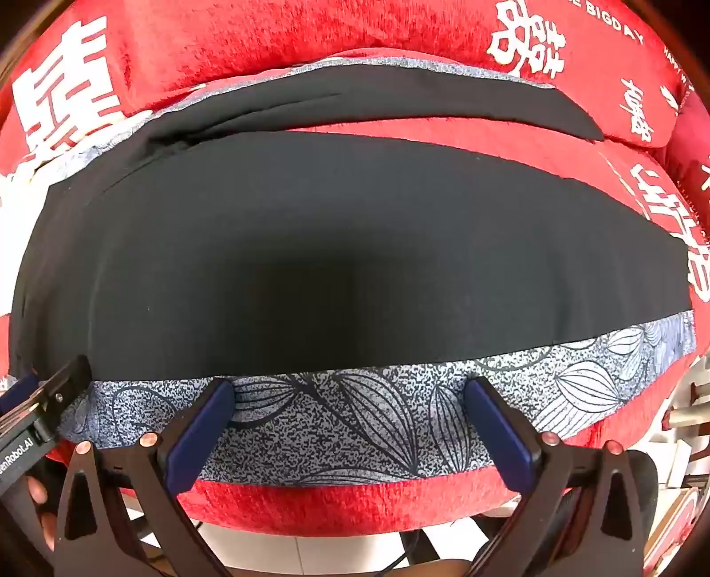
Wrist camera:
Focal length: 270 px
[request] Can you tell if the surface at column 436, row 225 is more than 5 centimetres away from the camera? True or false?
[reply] true
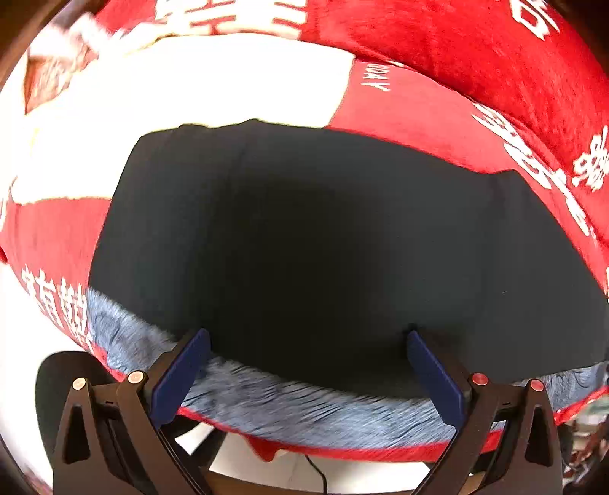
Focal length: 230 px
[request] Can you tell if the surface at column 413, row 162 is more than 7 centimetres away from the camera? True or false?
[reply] true
